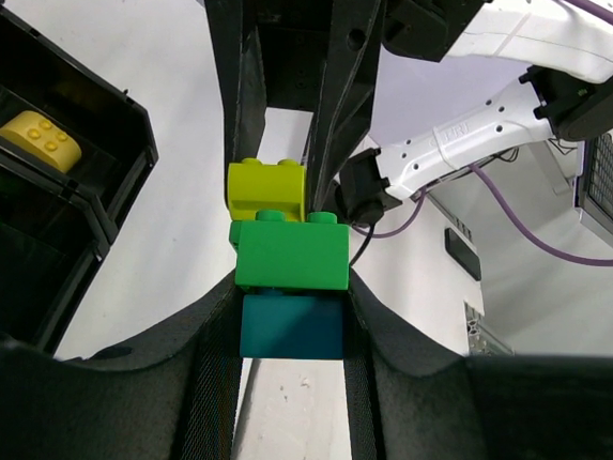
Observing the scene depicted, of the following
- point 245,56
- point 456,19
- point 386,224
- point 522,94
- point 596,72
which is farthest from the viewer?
point 386,224

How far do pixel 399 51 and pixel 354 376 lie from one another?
0.836ft

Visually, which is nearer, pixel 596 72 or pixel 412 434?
pixel 412 434

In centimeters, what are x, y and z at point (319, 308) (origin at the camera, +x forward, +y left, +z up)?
(11.9, -0.4, -2.2)

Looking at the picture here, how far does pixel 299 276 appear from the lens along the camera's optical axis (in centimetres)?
11.1

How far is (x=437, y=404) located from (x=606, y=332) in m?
1.815

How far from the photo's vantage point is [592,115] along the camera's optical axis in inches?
15.93

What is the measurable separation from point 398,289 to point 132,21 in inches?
22.98

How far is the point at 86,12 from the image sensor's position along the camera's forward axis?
488mm

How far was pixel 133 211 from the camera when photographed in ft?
1.431

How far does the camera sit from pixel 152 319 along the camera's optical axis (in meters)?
0.407

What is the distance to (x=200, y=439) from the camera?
0.083 m

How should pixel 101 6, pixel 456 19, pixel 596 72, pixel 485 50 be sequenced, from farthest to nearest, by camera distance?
pixel 101 6
pixel 596 72
pixel 485 50
pixel 456 19

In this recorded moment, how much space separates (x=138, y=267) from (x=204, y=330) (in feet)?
1.172

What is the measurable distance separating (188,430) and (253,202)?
107 mm

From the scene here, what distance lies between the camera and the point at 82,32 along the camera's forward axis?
1.560 feet

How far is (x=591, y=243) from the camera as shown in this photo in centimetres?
115.0

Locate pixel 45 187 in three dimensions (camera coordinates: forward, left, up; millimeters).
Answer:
(305, 191, 31)

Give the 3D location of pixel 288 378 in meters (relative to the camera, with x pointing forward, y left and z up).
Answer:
(0.491, 0.021, -0.173)

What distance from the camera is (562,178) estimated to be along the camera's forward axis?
2.733ft

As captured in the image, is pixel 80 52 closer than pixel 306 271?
No

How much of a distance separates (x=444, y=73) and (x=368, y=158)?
12.31 inches

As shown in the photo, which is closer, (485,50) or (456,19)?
(456,19)
